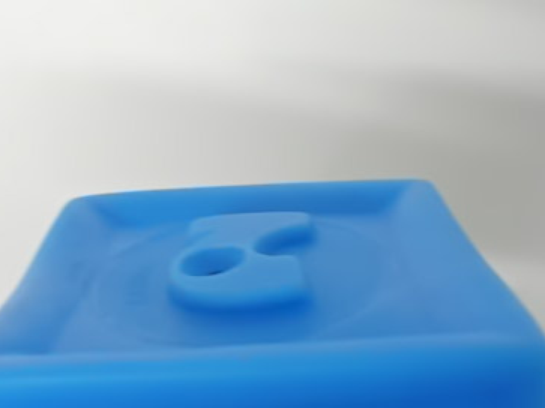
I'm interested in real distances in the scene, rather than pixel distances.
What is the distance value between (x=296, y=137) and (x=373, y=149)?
0.087 ft

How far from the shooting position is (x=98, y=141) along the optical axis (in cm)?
25.9

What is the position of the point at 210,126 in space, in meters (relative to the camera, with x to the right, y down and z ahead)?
(-0.021, -0.026, 0.257)

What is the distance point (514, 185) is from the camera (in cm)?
26.3

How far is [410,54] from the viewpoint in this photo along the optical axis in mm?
250

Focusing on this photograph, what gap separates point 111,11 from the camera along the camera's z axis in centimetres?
24.6

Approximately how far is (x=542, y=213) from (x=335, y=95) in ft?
0.28

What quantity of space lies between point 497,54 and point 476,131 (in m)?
0.03

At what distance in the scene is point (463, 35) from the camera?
248 mm

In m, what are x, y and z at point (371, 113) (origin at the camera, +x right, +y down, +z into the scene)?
(0.033, -0.031, 0.256)

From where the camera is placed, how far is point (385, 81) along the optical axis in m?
0.25

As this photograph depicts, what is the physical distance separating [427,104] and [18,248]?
151 millimetres

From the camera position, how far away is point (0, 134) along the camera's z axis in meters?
0.26

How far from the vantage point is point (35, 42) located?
0.816 ft

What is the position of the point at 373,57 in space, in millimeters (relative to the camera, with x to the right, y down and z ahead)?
(33, -48, 250)

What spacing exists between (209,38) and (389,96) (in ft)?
0.21

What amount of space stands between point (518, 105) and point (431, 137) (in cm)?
3.0

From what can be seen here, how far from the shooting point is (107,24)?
0.25 meters
